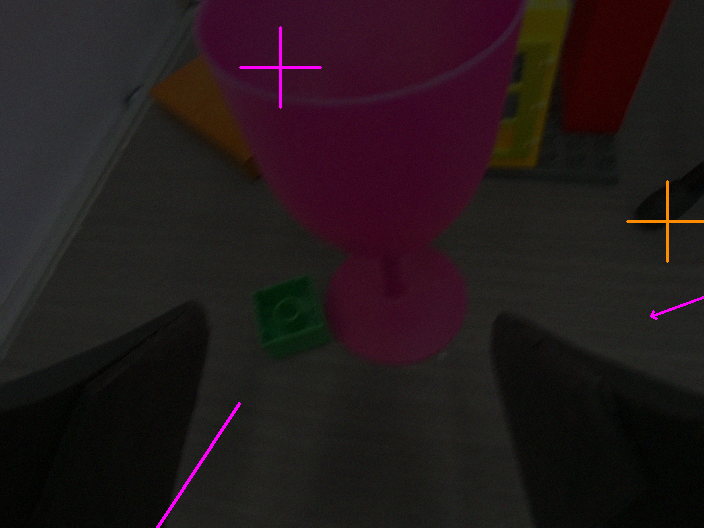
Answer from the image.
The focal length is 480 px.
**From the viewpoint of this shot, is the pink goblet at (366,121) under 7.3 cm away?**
no

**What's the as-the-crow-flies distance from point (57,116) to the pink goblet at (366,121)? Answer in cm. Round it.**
38

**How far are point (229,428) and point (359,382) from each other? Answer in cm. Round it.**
7

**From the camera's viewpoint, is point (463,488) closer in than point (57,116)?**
yes

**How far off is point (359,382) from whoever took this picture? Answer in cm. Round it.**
23

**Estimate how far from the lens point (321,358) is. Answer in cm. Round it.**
24

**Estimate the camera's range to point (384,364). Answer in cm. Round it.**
24

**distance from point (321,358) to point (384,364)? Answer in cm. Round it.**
3

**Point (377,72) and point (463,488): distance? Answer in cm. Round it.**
17

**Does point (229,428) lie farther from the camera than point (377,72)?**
yes

